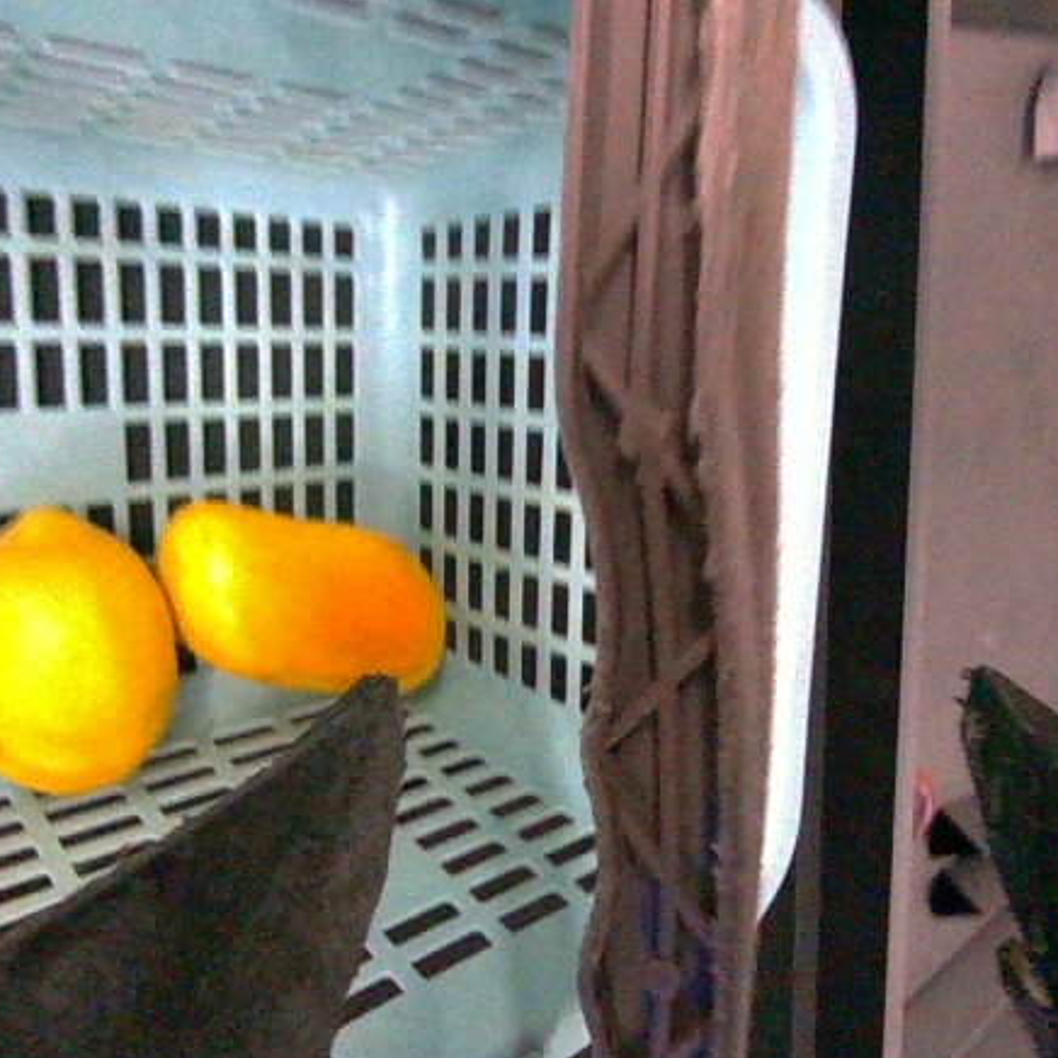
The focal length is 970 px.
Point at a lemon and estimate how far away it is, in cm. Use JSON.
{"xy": [57, 666], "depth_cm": 28.1}
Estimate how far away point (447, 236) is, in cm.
36.8
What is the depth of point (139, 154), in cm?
31.7
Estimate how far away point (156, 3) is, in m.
0.218
